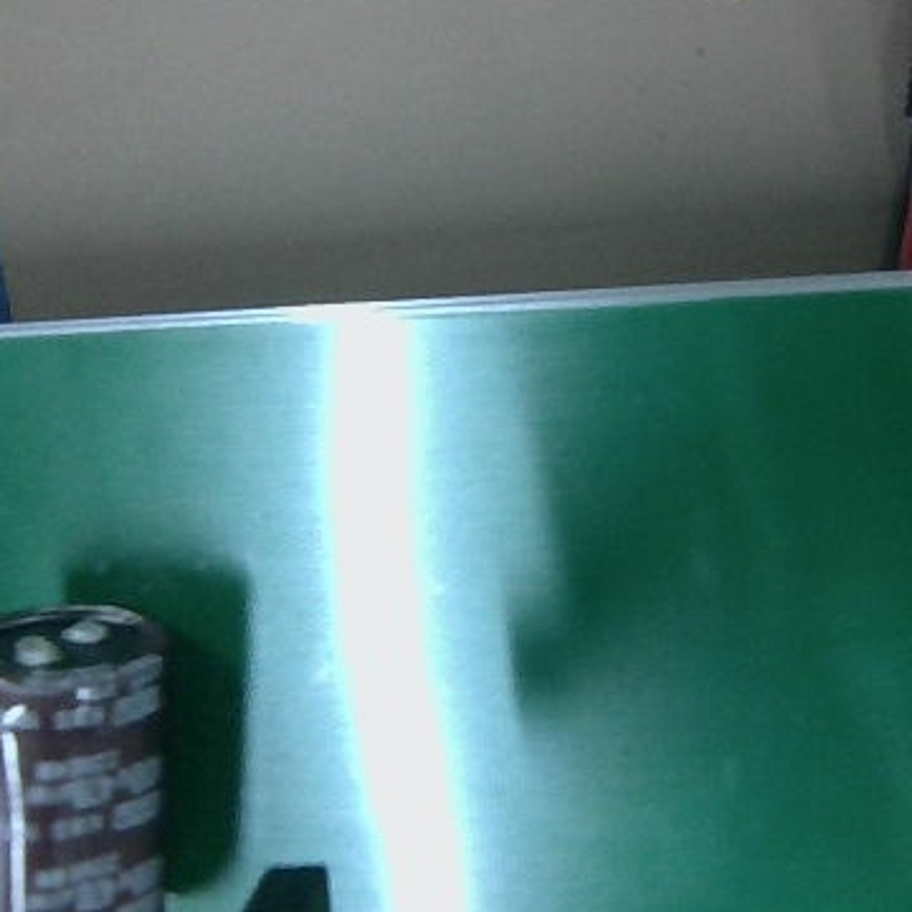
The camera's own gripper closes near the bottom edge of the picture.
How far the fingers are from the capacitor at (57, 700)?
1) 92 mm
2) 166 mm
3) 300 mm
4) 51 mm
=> 1
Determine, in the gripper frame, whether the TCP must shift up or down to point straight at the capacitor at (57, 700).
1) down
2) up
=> 2
